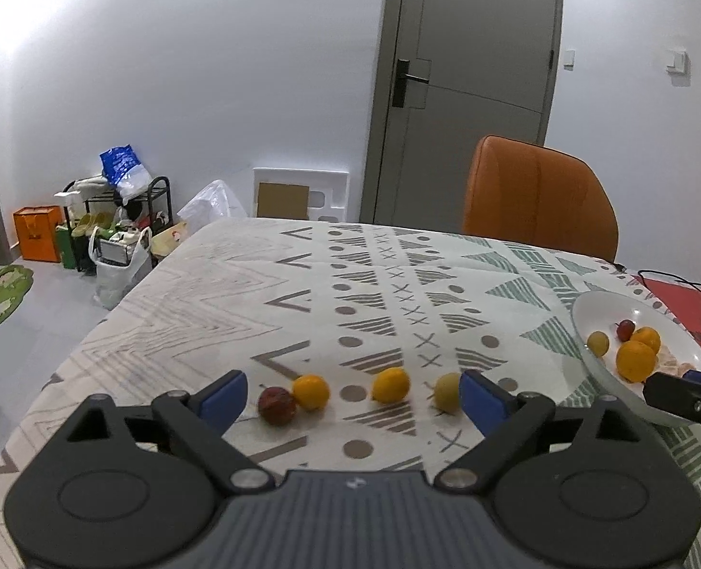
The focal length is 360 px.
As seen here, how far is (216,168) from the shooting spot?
1.605 meters

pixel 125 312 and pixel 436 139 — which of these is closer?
pixel 125 312

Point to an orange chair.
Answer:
[541, 195]

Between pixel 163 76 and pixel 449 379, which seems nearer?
pixel 449 379

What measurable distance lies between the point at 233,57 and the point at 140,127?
60.0 centimetres

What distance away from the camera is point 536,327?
32.6 cm

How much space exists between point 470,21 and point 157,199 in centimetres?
177.0

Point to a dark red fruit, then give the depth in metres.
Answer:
(277, 406), 0.205 metres

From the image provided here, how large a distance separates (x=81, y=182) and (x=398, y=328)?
191.3cm

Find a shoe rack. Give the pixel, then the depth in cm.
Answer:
(119,219), 151.3 cm

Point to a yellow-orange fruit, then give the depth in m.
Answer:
(391, 385), 0.231 m

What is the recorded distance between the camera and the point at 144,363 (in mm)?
234

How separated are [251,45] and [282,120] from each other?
411mm

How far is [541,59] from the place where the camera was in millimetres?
1317

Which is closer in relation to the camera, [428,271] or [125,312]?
[125,312]

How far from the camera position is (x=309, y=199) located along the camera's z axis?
1669mm

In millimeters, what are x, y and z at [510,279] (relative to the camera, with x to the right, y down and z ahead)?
(196, -6, 406)

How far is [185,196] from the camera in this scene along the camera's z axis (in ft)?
5.459

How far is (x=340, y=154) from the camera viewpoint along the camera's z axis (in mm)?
1595

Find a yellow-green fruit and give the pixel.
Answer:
(447, 392)

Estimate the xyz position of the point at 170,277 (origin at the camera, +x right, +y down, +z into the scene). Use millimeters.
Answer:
(-191, -8, 346)

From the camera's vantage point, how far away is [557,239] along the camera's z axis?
788 millimetres
